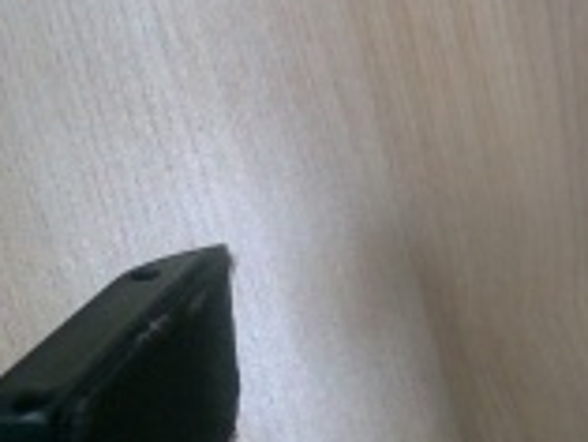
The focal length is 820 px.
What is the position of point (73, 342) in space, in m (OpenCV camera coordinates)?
(-0.020, 0.011, 0.080)

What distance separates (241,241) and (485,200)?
0.144 feet

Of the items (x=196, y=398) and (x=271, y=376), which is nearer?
(x=196, y=398)

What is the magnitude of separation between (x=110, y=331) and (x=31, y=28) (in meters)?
0.092

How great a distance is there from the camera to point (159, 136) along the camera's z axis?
0.152m

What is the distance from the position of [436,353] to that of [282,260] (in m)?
0.032

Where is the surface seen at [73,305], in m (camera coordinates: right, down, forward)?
(-0.038, 0.015, 0.155)

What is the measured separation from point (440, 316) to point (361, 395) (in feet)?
0.066

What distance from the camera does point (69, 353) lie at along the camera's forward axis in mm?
77

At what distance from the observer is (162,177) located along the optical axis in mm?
152

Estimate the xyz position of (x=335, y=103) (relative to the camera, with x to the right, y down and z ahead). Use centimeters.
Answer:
(0.8, -2.1, 14.6)

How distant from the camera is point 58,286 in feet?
0.510

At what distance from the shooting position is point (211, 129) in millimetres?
150

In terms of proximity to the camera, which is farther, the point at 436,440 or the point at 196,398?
the point at 436,440

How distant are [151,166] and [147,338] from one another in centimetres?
7.5

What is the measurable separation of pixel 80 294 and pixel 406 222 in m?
0.059

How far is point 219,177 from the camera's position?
150mm

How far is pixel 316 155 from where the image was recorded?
14.7cm

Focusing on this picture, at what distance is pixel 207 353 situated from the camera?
94 millimetres

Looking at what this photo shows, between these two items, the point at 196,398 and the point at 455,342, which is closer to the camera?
the point at 196,398

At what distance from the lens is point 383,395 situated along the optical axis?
14.5cm
